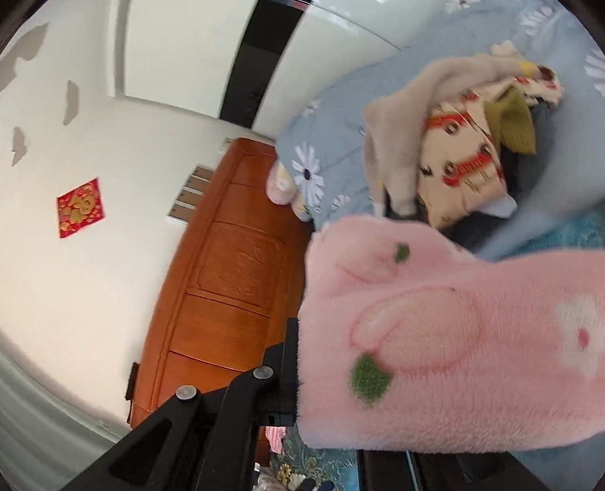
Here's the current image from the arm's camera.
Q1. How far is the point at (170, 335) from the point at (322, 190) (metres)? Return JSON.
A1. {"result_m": 0.861}

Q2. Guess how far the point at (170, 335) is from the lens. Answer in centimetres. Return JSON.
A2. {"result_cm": 86.1}

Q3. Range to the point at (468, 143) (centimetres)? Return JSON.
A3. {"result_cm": 25.1}

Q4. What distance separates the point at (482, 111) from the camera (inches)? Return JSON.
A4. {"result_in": 9.0}

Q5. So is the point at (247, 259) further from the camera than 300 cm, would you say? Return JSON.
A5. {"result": false}

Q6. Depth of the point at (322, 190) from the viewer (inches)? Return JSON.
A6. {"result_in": 37.0}

